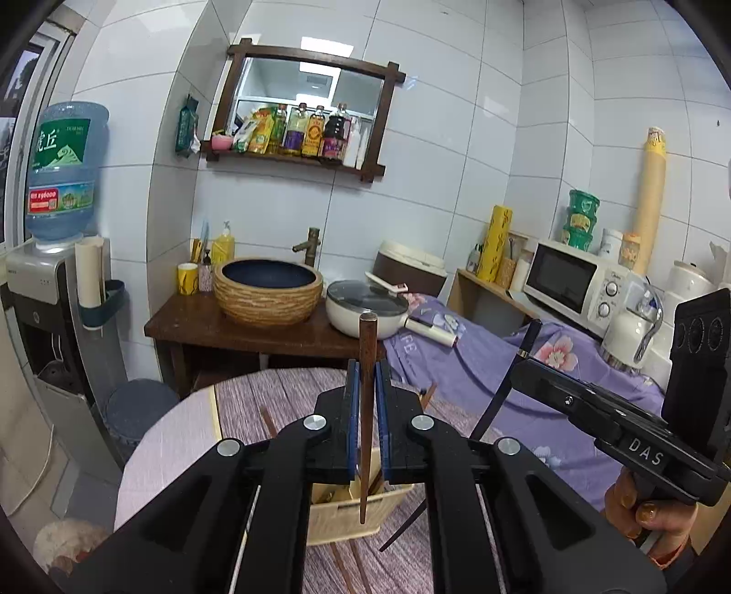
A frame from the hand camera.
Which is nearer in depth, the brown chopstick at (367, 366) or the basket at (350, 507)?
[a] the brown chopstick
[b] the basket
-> a
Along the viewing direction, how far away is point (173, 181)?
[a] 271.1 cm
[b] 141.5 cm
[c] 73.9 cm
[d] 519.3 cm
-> c
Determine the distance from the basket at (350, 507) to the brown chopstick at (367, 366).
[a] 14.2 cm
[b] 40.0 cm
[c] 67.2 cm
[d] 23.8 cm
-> d
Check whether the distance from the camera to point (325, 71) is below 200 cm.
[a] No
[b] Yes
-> b
